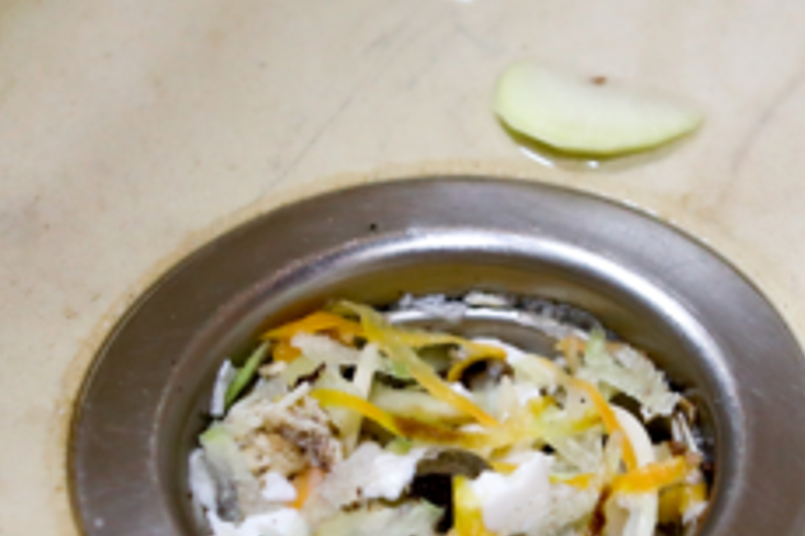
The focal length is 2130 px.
the clump of food waste depth value = 33.3 cm
estimated 3D distance, the clump of food waste @ (446, 474) to the drain strainer @ (386, 271) = 3.3 cm
